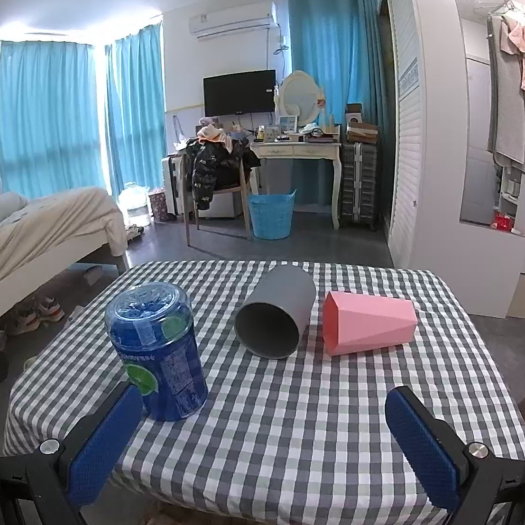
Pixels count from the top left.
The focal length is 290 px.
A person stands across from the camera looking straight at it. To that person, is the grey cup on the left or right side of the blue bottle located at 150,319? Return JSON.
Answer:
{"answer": "left"}
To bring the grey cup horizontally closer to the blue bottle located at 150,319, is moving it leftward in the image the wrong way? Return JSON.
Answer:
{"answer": "no"}
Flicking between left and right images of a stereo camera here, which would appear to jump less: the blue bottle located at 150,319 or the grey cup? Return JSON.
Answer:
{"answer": "the grey cup"}
